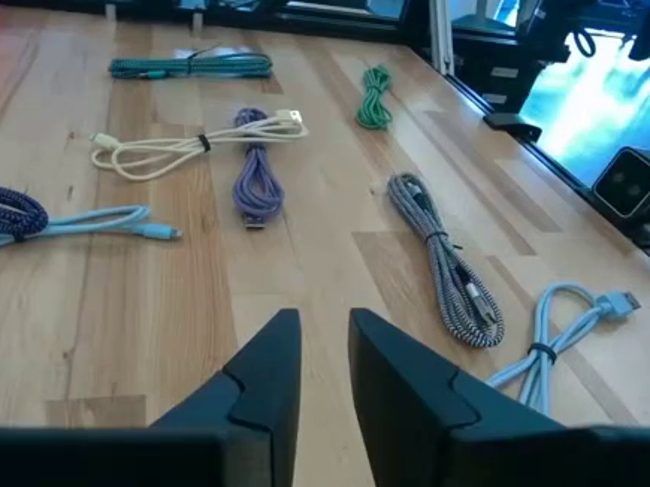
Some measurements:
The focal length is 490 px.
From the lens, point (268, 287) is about 27.2cm away.
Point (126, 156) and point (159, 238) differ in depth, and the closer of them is point (159, 238).
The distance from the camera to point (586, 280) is 34.2cm.
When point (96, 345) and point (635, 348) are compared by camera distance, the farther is point (635, 348).
